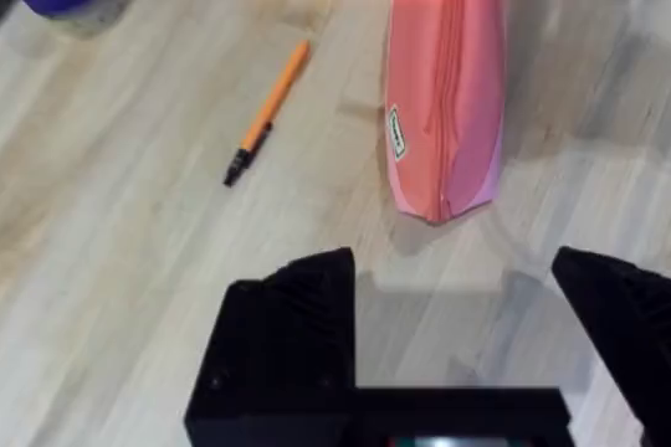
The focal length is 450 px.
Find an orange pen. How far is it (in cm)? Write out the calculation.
Pixel: (269, 112)
Edge pixels: (227, 186), (309, 41)
Span in the image = √((309 − 227)² + (186 − 41)²) = 167 px
Real span ≈ 14.6 cm
Depth = focal length × real span ÷ span in the image = 450 × 14.6 ÷ 167 = 39.3 cm
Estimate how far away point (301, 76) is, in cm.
39.6
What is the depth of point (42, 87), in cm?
42.9
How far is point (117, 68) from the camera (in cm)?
42.3
